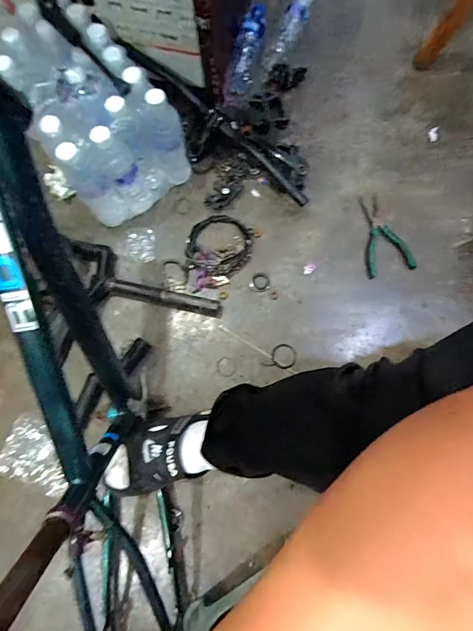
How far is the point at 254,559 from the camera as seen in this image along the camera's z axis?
2.046ft

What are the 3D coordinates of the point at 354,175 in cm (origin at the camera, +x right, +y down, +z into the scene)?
(26.9, -31.8, 78.3)

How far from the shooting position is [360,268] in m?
0.733

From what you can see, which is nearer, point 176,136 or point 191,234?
point 176,136

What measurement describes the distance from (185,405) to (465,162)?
81.3 cm

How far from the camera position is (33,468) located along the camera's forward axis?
2.169 ft

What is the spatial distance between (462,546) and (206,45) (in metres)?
0.789

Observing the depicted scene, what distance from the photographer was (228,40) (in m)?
0.758

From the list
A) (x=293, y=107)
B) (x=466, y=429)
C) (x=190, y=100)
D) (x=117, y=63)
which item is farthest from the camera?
(x=293, y=107)

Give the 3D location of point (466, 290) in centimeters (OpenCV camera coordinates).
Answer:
(47.9, -5.2, 71.3)

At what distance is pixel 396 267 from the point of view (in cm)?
73.4

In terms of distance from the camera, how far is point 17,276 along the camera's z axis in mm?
357

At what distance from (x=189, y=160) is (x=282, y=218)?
9.59 inches

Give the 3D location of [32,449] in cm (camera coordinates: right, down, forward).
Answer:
(-39.7, 26.0, 66.9)

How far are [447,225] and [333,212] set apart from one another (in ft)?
0.815

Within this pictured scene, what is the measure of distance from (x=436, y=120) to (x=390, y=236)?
0.316 m

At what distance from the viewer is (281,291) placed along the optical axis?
2.400 feet

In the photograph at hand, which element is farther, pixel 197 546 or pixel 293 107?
pixel 293 107

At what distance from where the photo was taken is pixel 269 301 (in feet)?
2.388

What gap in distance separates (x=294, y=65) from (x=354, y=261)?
18.98 inches

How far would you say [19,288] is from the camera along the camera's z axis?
14.21 inches

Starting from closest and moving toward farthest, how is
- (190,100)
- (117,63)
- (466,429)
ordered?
(466,429), (117,63), (190,100)

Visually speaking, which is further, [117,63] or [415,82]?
[415,82]
